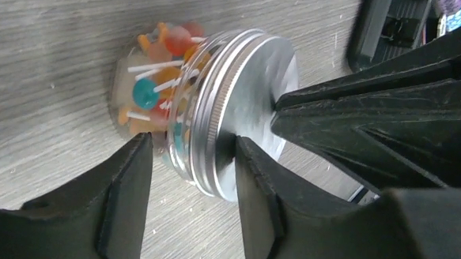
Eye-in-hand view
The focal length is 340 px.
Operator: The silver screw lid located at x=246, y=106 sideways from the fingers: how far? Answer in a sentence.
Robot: It comes to 2 centimetres right.
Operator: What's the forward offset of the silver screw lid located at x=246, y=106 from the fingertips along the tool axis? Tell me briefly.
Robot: 1 centimetre in the pointing direction.
